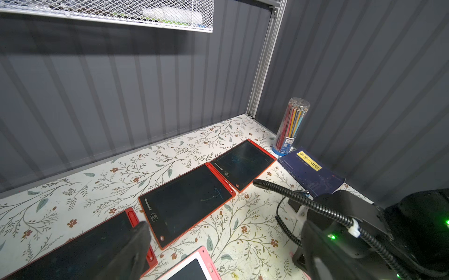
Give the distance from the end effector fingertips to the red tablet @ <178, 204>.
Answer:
34.3 cm
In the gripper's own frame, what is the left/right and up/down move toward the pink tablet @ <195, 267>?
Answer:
left: 5.7 cm, down: 26.6 cm
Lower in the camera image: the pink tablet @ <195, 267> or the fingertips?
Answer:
the pink tablet @ <195, 267>
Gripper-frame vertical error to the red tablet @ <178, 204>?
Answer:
down: 23.1 cm
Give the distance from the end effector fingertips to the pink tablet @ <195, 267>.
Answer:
29.3 cm
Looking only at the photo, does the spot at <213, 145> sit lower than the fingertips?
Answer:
no
